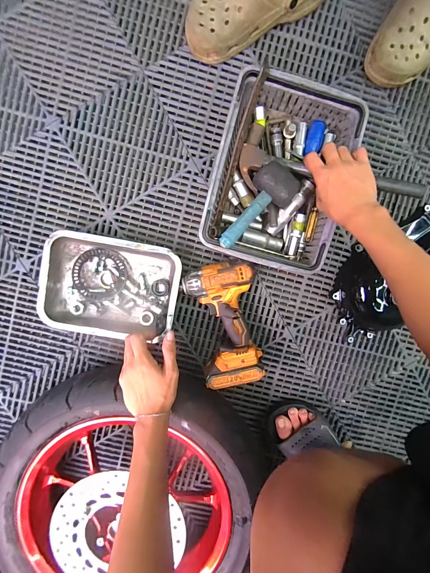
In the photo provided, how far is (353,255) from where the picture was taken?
1.736 feet

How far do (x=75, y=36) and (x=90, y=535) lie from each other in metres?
0.892

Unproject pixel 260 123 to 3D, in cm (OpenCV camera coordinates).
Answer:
(8.5, -30.4, 47.4)

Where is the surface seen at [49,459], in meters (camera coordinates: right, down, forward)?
(-0.306, 0.321, 0.506)

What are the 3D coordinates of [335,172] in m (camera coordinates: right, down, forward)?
(0.188, -0.179, 0.397)

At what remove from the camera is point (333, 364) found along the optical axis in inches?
22.57

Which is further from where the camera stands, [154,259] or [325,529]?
[154,259]

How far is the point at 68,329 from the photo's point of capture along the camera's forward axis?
0.546m

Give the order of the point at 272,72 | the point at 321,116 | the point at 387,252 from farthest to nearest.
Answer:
the point at 321,116 → the point at 272,72 → the point at 387,252

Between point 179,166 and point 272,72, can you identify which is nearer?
point 272,72

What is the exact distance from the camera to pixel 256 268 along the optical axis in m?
0.543

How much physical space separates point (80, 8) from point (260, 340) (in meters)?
0.727

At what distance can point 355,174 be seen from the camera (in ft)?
1.265

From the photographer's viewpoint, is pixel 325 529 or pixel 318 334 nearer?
pixel 325 529

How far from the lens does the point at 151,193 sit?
52.8 cm

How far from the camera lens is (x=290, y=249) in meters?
0.508

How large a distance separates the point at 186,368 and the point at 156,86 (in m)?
0.566

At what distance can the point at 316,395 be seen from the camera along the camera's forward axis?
58.3 cm

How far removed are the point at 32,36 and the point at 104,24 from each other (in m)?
0.138

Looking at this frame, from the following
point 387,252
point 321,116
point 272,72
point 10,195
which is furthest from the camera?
point 10,195

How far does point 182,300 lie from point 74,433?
1.011 ft

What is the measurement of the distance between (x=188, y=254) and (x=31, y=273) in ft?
1.038

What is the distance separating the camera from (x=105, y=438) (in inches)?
22.97
